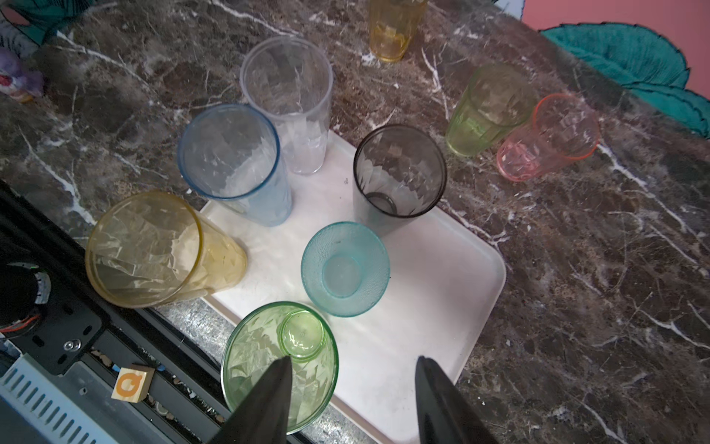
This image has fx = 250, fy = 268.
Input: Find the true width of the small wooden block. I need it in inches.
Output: 1.4
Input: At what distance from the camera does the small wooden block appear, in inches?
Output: 11.0
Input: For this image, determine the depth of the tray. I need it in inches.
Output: 13.0
